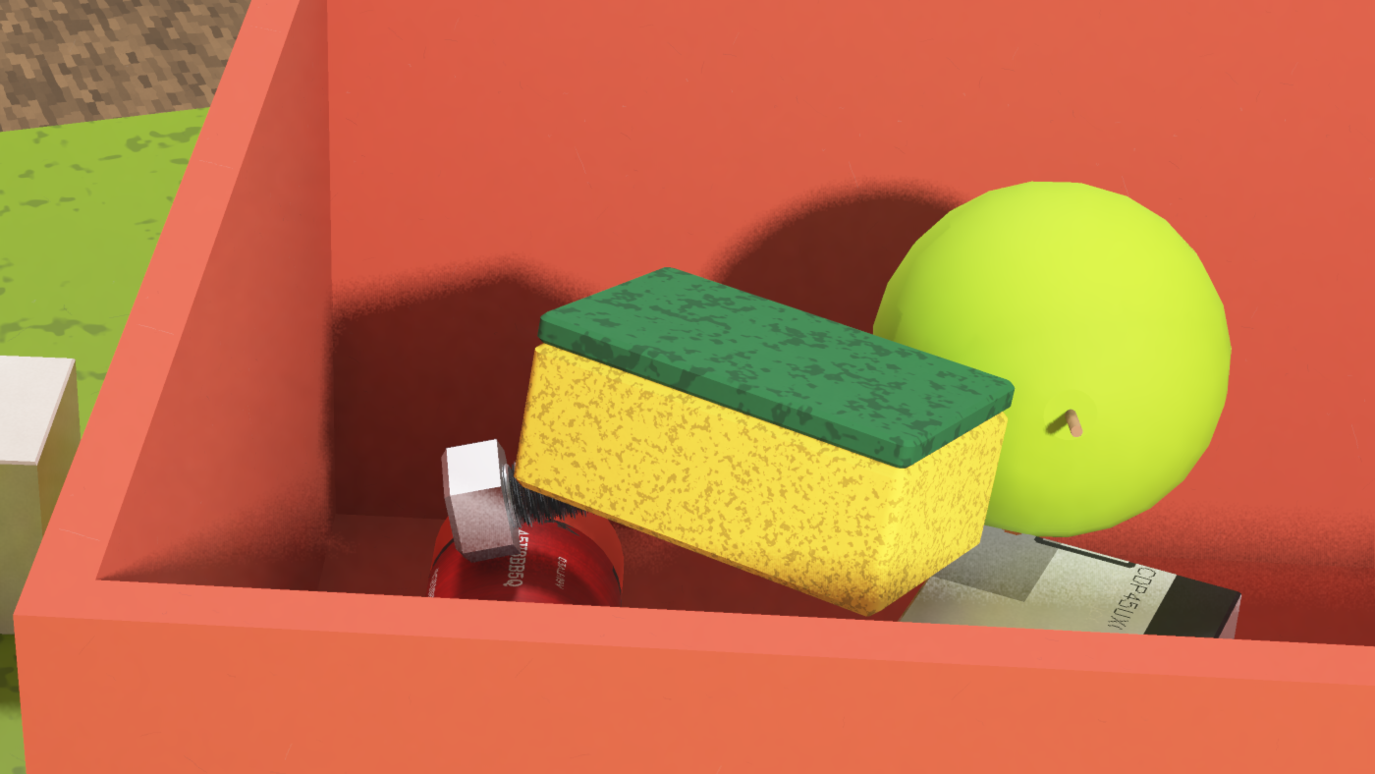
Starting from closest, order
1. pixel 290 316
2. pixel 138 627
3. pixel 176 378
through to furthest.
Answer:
pixel 138 627, pixel 176 378, pixel 290 316

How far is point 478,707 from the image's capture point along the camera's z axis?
1.519 feet

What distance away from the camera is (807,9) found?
0.714 metres

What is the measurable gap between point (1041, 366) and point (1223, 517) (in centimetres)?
18.3

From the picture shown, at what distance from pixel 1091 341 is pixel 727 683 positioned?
0.608ft

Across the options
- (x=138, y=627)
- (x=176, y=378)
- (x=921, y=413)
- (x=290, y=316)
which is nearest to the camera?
(x=138, y=627)

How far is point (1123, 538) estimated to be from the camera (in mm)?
788

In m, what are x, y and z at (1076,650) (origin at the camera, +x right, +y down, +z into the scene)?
(0.061, 0.041, 0.461)

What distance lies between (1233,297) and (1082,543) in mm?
82

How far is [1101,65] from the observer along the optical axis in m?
0.720

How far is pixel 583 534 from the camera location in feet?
2.328

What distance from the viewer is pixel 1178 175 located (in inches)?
28.89

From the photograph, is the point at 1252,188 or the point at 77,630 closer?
the point at 77,630

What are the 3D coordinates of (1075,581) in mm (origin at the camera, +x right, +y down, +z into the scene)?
(83, 42, 635)

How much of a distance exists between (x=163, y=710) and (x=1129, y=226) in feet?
0.845

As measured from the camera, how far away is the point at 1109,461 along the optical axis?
62.6cm

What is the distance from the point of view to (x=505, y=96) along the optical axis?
2.387 feet

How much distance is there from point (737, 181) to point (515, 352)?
76 mm

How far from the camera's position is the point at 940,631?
0.464m

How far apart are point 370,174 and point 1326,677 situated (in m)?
0.347

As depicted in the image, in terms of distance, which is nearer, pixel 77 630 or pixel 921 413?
pixel 77 630

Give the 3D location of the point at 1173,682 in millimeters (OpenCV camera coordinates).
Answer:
(75, 46, 457)
